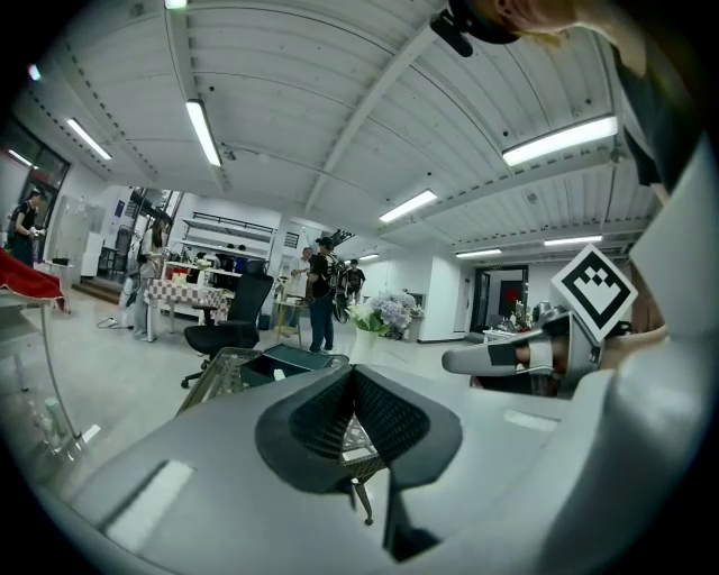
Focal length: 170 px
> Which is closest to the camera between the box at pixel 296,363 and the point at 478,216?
the box at pixel 296,363
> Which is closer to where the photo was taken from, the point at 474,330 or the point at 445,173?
the point at 445,173
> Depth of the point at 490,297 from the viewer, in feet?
16.5 feet
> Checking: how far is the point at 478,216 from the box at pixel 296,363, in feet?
12.8 feet
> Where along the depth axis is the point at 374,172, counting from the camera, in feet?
7.8 feet
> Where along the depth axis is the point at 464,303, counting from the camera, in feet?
16.6 feet
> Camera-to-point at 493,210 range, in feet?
8.2 feet
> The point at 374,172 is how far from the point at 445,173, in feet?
3.5 feet
